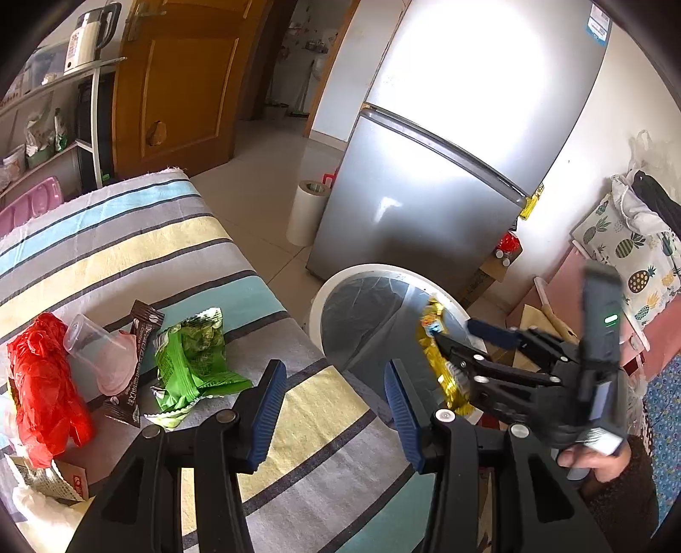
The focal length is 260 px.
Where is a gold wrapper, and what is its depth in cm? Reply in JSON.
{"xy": [443, 365], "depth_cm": 19.7}
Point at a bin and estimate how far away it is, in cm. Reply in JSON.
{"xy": [335, 290], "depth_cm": 31.2}
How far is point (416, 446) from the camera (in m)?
0.068
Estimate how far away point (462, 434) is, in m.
0.064
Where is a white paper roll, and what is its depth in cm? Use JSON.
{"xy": [306, 212], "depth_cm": 94.5}
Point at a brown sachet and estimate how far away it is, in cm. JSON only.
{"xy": [139, 370], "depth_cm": 12.3}
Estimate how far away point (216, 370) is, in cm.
14.8
